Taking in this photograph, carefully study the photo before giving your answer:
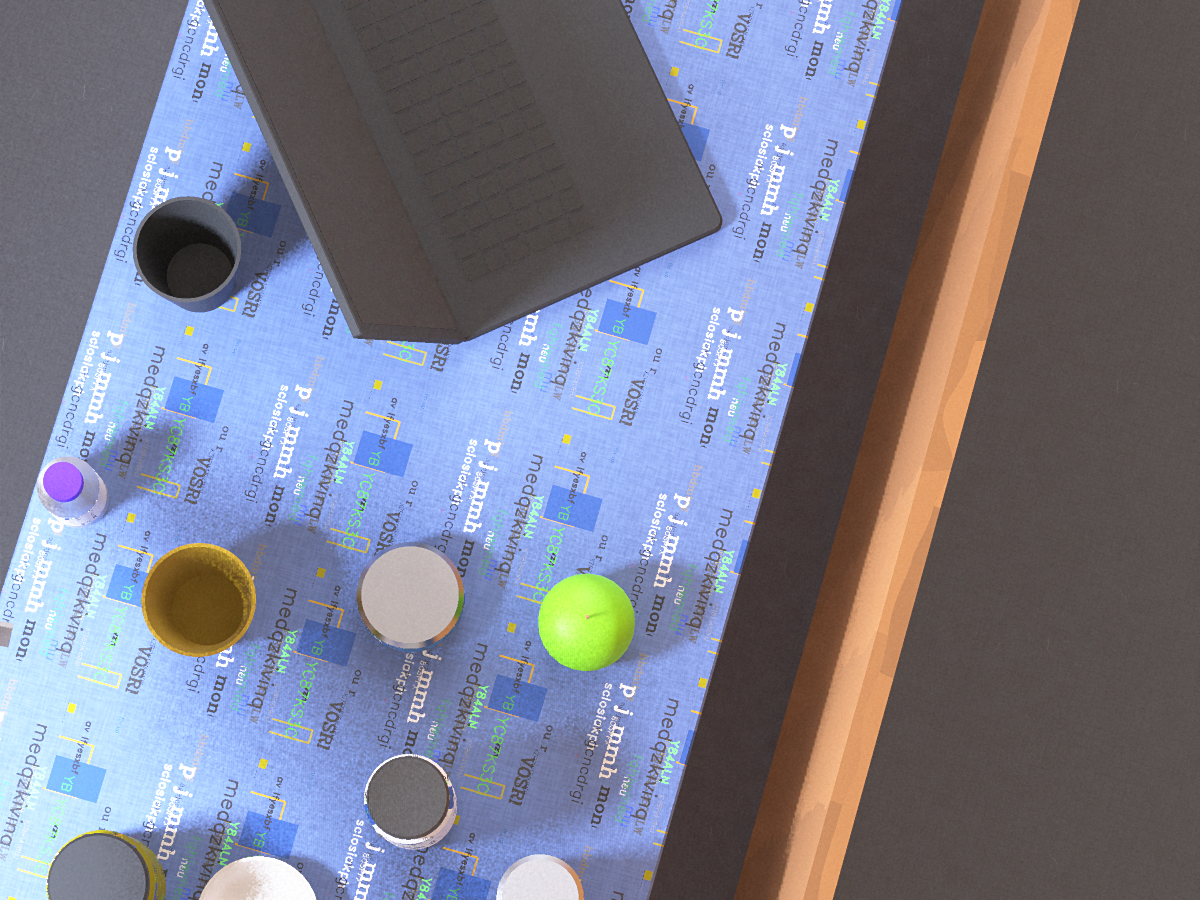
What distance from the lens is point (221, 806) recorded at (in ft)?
9.11

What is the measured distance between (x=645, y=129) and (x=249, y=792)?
0.62 meters

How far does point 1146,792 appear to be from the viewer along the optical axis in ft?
11.69

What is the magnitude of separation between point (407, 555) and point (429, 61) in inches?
16.10

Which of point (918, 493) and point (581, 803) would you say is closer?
point (918, 493)

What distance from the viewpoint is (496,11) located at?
2.87 metres

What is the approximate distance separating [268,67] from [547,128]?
0.861 ft

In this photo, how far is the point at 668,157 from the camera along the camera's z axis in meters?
2.85

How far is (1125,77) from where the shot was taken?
12.064ft

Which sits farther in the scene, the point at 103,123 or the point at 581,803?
the point at 103,123

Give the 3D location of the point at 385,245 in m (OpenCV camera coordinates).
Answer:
(-0.168, -0.161, 2.757)

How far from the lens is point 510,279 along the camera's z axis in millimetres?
2834

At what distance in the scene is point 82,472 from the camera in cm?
273.4

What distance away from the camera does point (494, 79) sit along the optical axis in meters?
2.86

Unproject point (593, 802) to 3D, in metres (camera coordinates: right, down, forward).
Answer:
(-0.005, 0.279, 2.782)

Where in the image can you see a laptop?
[466,152]

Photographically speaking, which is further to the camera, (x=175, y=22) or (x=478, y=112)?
(x=175, y=22)

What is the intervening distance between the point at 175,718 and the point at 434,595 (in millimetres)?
229
